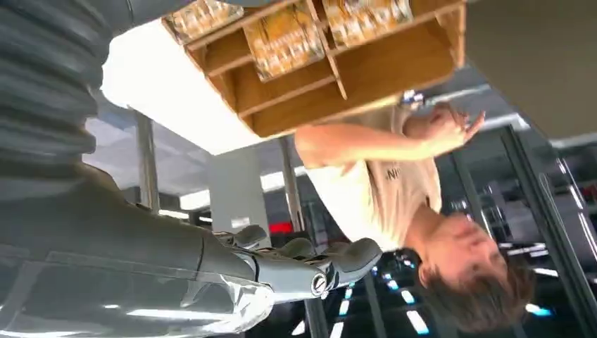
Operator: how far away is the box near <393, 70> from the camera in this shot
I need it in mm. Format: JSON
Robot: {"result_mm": 262}
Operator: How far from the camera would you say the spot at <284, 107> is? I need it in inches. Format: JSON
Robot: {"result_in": 11.4}
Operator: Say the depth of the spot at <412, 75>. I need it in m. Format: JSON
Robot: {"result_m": 0.257}
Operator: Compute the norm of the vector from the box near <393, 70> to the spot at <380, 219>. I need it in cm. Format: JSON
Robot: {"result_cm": 50.1}
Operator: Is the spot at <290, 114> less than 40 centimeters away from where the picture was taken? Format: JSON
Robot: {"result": true}
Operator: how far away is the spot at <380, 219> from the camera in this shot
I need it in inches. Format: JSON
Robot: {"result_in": 27.9}
